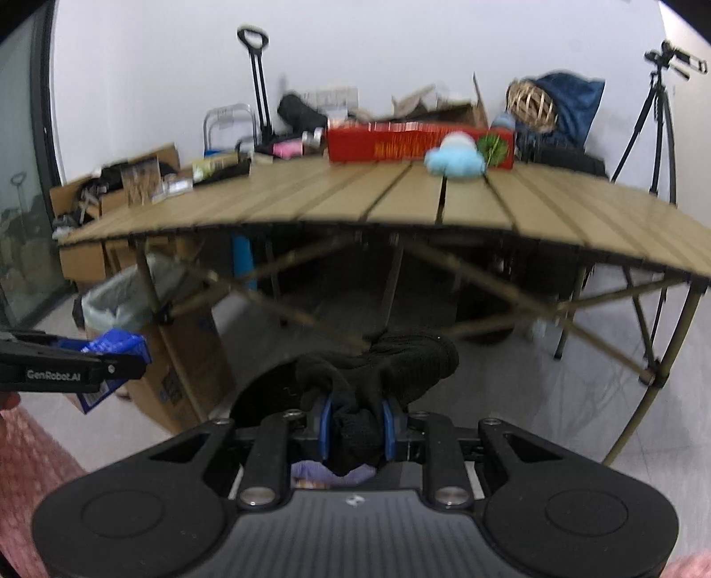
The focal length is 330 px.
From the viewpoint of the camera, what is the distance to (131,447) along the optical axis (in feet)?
2.06

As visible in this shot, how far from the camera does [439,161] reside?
409 millimetres

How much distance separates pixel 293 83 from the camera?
44.19 inches

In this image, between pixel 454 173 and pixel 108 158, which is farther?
pixel 108 158

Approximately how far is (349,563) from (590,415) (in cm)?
83.4

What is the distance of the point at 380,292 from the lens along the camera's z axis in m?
1.16

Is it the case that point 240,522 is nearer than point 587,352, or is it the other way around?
point 240,522

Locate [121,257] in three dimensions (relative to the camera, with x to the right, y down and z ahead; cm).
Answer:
(-92.1, -24.9, 103.1)

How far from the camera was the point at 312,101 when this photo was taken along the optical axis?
115.5 cm

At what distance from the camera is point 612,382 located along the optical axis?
0.70 m

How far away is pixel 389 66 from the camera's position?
100.3cm

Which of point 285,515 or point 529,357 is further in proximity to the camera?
point 529,357

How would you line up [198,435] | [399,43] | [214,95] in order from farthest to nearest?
[214,95] → [399,43] → [198,435]

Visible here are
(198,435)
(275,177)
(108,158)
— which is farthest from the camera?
(108,158)

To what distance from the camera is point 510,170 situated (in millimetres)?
477

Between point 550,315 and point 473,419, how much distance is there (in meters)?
0.43

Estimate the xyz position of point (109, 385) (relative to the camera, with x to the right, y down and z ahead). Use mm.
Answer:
(-153, 40, 159)

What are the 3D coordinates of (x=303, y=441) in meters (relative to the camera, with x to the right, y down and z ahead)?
(-0.016, 0.035, 0.092)

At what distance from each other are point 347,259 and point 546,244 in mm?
1237

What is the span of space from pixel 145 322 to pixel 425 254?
0.50m

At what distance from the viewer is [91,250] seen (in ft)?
3.55

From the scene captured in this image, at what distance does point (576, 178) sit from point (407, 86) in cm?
86.9

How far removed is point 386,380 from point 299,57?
147.6 centimetres
